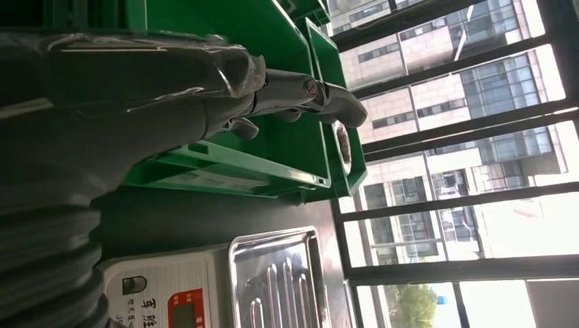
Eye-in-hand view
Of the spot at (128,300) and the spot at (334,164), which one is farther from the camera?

The spot at (334,164)

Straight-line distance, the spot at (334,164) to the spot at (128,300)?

Around 37.5 cm

